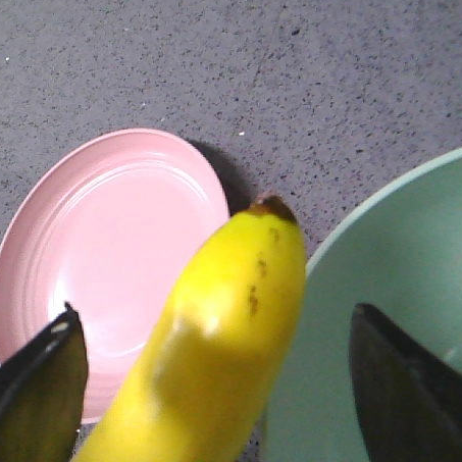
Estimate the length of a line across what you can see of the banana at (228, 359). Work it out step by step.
Physical span ≈ 3.7 cm
Opposite edges: (159, 319), (272, 385)
Span in pixels = √((272 - 159)² + (385 - 319)²) = 131 px
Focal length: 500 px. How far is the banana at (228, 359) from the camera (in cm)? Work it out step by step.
Distance from the camera = focal length · physical span / span in pixels = 500 · 3.7 / 131 = 14.1 cm
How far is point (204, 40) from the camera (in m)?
0.406
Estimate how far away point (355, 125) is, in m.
0.310
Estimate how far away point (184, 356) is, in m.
0.133
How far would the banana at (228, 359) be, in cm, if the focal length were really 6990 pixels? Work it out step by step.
Distance from the camera = focal length · physical span / span in pixels = 6990 · 3.7 / 131 = 197.4 cm
